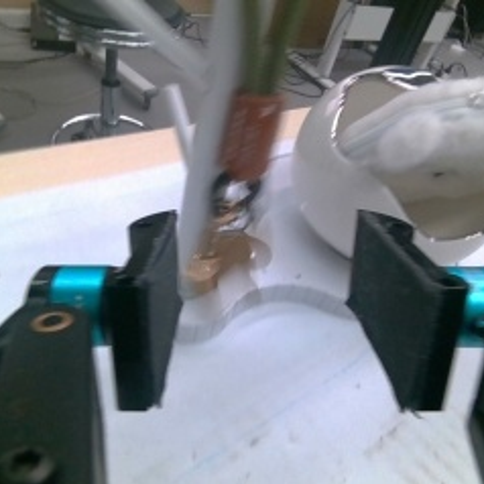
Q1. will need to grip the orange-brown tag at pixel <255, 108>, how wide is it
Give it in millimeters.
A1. Around 18 mm across.

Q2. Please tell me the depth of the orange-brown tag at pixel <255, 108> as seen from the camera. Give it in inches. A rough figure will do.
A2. I'd estimate 6 in.

